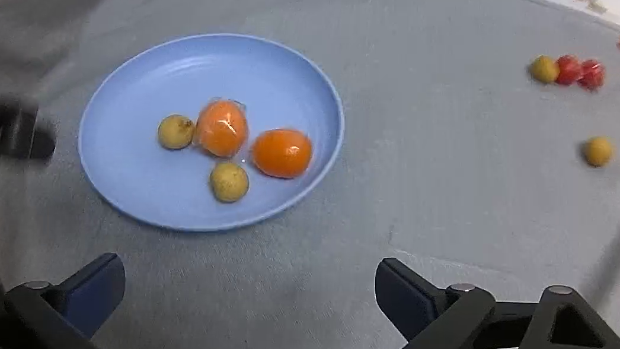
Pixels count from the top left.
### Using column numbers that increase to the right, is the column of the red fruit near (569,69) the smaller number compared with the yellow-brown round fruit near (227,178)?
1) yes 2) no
2)

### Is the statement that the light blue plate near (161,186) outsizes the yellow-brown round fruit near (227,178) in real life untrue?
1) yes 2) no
2)

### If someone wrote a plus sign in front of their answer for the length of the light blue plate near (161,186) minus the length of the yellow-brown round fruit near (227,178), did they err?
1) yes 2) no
2)

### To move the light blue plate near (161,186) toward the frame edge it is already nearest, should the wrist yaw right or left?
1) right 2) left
1)

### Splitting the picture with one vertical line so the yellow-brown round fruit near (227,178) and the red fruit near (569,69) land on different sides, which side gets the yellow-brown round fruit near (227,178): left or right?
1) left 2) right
1)

